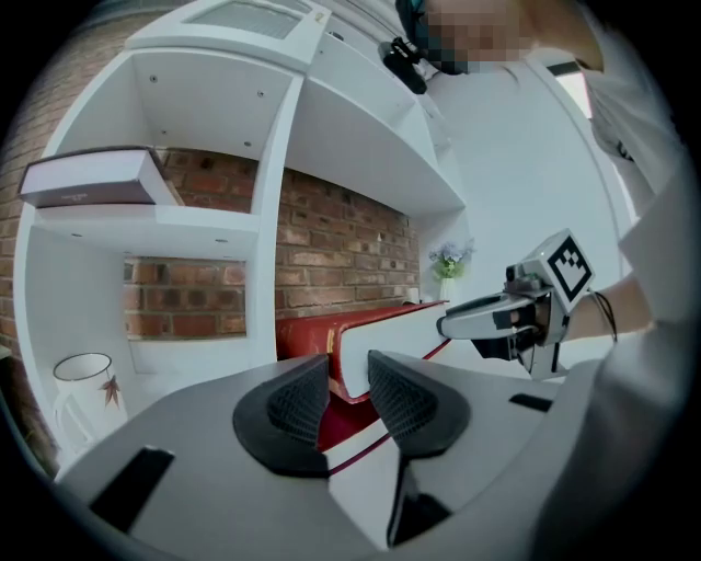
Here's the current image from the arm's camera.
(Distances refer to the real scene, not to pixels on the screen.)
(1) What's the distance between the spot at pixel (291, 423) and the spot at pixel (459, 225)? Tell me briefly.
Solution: Roughly 0.773 meters in a straight line.
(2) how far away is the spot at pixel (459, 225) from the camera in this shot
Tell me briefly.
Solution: About 0.592 meters.
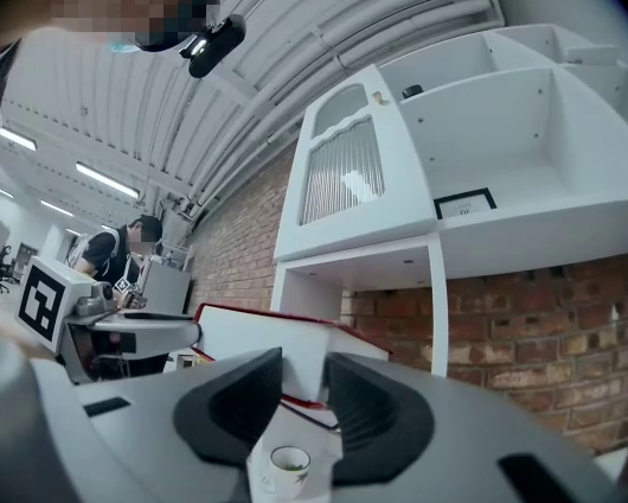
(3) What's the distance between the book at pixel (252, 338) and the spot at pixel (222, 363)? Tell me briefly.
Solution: Roughly 0.047 meters in a straight line.
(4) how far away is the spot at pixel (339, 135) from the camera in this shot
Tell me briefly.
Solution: About 0.395 meters.
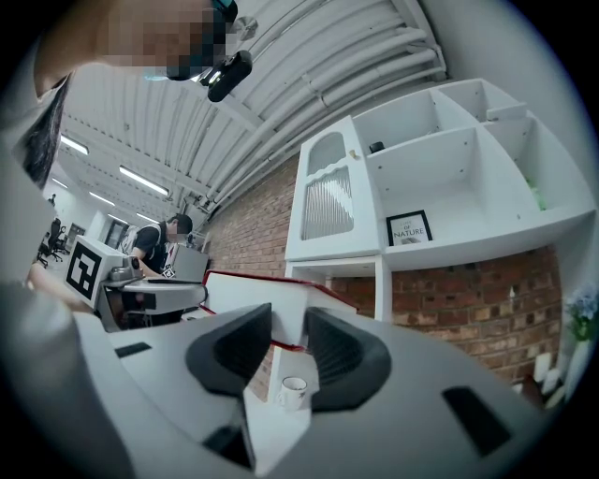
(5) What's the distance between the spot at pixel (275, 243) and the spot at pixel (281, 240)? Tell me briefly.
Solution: Roughly 0.061 meters in a straight line.
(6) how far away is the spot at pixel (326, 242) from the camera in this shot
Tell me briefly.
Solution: About 0.382 meters.
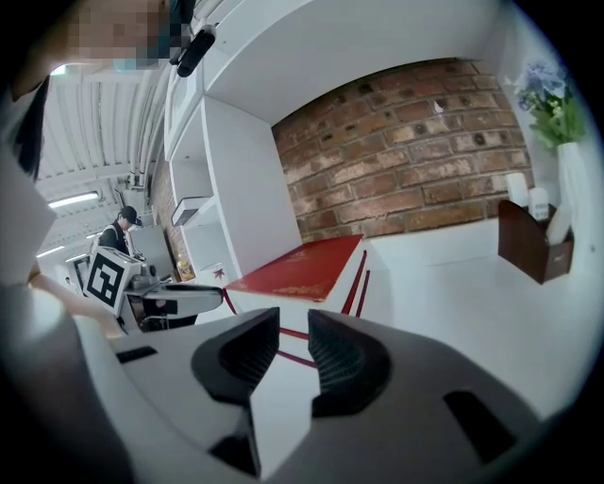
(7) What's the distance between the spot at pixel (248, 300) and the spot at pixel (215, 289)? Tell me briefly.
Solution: Roughly 0.059 meters in a straight line.
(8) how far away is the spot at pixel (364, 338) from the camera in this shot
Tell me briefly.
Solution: About 0.063 meters.
